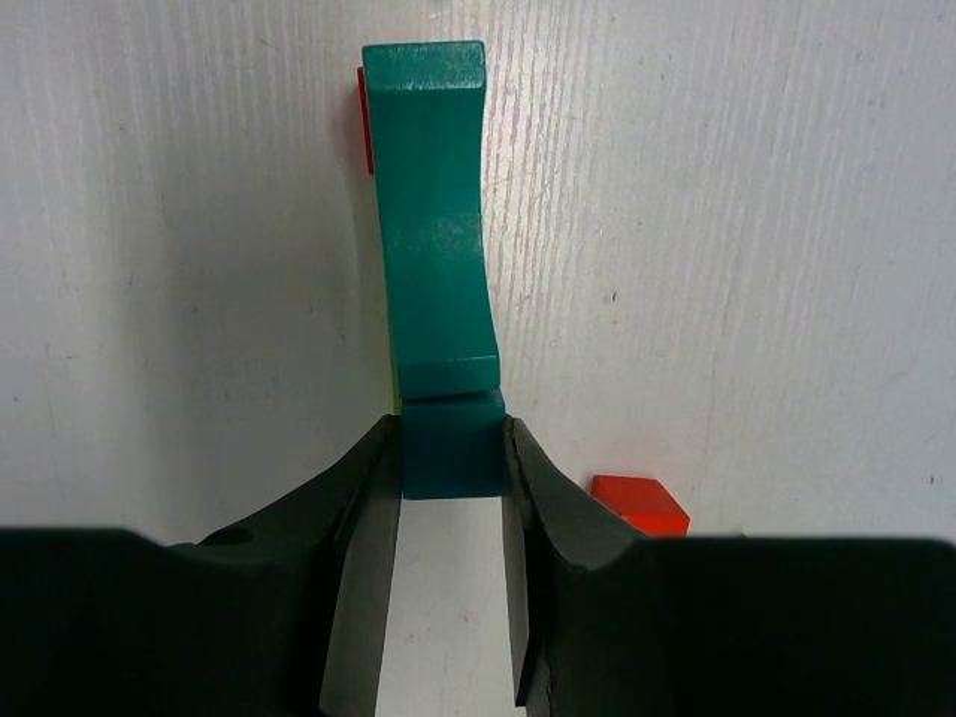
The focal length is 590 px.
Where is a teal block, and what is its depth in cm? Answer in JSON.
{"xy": [423, 88], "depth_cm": 11.8}
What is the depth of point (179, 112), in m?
0.15
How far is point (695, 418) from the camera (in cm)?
20.6
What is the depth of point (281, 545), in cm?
7.1
